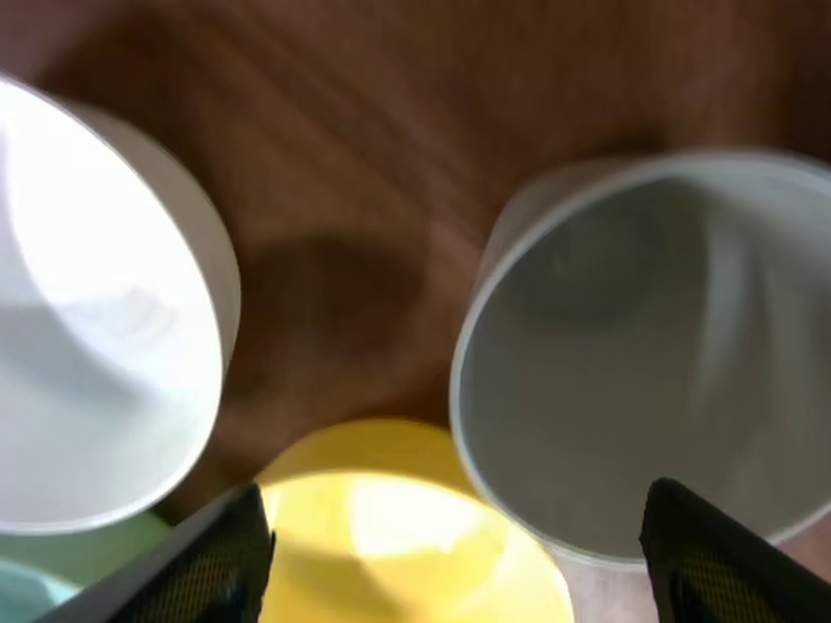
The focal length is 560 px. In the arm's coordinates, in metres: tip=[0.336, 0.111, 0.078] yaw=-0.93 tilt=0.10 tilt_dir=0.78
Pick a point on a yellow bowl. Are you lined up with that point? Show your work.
Yellow bowl: at (397, 551)
Where the gripper would land: (458, 494)
Offset right in the image ≈ -0.026 m
Offset up in the image ≈ -0.094 m
Image right, in the arm's axes = (cos(yaw), sin(yaw)) = (cos(-0.93), sin(-0.93)) = (0.598, -0.802)
Image up, in the arm's axes = (-sin(yaw), cos(yaw)) = (0.802, 0.598)
Move = offset right × image right + offset up × image up = -0.026 × (0.598, -0.802) + (-0.094) × (0.802, 0.598) = (-0.091, -0.035) m
Target = tip + move = (0.336, 0.111) + (-0.091, -0.035) = (0.245, 0.076) m
Length of the move = √((-0.091)² + (-0.035)²) = 0.097 m
Lined up (within 0.02 m)? 0.097 ≥ 0.02, so no
